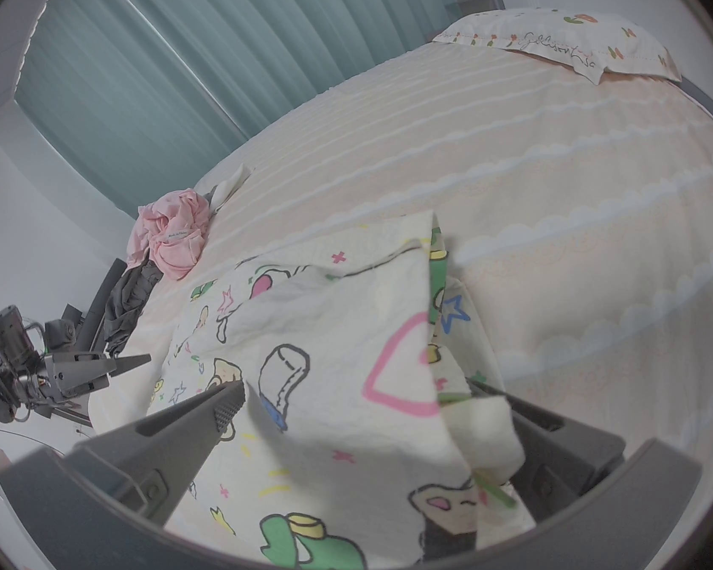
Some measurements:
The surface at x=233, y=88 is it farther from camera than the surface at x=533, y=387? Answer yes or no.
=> Yes
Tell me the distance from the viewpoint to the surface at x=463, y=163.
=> 0.179 m
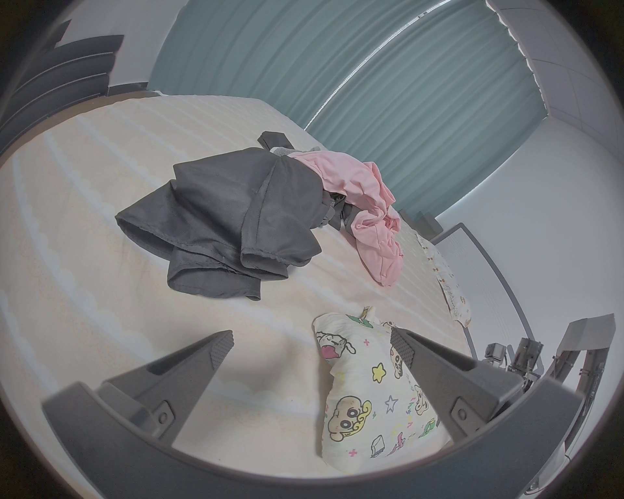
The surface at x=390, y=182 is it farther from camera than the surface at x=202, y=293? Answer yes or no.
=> Yes
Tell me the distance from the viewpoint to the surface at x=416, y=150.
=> 1.214 m
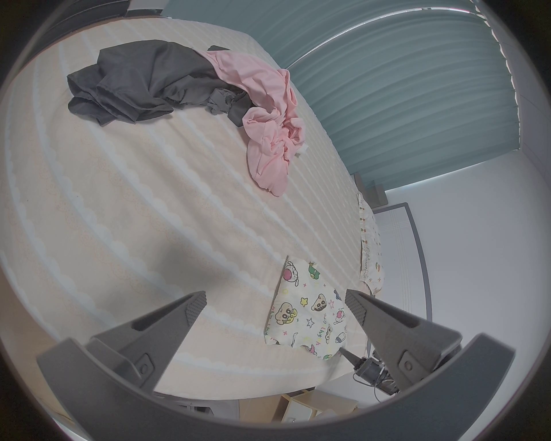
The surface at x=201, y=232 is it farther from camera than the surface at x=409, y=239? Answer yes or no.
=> No
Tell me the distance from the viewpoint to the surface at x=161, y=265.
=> 0.158 m
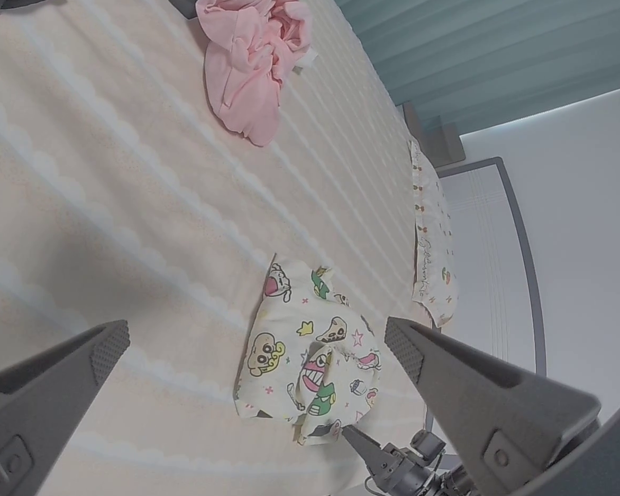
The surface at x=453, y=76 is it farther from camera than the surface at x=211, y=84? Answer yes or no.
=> Yes
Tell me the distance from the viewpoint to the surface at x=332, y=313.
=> 0.366 m
